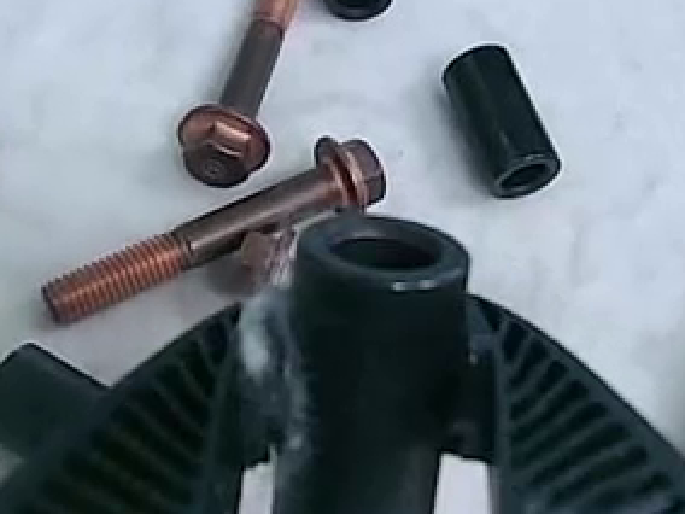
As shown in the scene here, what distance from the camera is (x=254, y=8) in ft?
0.92

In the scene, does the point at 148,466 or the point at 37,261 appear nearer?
the point at 148,466

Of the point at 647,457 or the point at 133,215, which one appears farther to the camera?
the point at 133,215

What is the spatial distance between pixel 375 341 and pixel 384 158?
152 millimetres

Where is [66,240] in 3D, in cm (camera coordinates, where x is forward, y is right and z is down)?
(24.2, -6.0, -0.4)

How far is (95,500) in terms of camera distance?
0.327 feet

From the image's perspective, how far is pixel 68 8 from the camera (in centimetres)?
27.5

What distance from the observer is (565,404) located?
11.1 centimetres

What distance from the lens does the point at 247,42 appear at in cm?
26.8

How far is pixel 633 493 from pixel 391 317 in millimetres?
31

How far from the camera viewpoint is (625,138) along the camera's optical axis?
27.9 cm

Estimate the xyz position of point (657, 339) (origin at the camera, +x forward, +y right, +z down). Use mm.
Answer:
(249, 72, 19)

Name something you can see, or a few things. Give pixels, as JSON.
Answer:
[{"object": "black sleeve", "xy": [377, 278]}]

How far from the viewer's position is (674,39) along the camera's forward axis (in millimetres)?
302

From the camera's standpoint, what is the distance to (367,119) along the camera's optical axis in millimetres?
271

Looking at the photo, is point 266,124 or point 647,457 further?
point 266,124

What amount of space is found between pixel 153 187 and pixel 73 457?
152 mm
